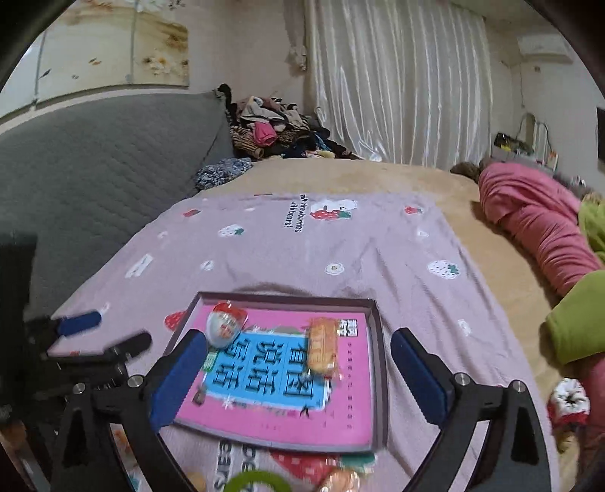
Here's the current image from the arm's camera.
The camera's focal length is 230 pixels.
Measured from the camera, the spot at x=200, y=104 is 1103 mm away.
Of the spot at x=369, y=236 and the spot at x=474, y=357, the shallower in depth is the spot at x=474, y=357.
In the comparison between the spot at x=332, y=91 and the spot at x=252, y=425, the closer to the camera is the spot at x=252, y=425.
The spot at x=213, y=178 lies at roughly 1076 mm from the camera.
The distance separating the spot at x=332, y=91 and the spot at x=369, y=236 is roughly 2106 mm.
